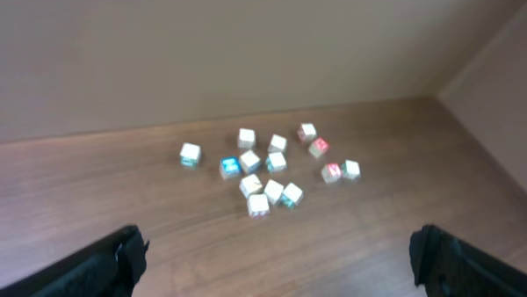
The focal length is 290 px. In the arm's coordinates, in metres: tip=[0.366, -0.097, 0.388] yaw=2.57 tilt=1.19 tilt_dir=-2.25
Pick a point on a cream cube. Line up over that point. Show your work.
Cream cube: at (250, 184)
Spot straight below the gripper: below the picture
Offset right in the picture: about 0.041 m
Offset up in the picture: about 0.255 m
Picture right, in the arm's axes = (cos(yaw), sin(yaw)) = (cos(2.57), sin(2.57)) = (-0.841, 0.541)
Picture up, in the arm's axes = (-sin(yaw), cos(yaw)) = (-0.541, -0.841)
Move = offset right * picture right + offset up * picture up = 0.041 * (-0.841, 0.541) + 0.255 * (-0.541, -0.841) = (-0.172, -0.192) m
Target = tip + move = (0.366, -0.097) + (-0.172, -0.192) = (0.194, -0.289) m
Length of the move = sqrt((-0.172)^2 + (-0.192)^2) = 0.258 m
Lined up to begin with (within 0.02 m)? 0.258 >= 0.02, so no
